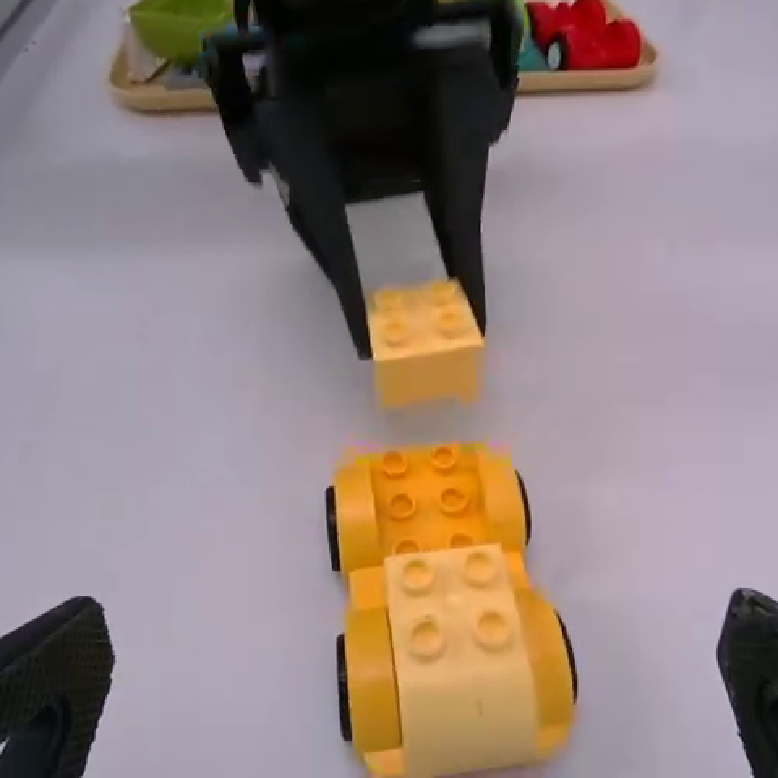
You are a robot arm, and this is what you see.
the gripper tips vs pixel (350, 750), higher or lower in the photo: higher
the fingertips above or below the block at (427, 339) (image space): below
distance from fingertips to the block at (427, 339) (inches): 4.1
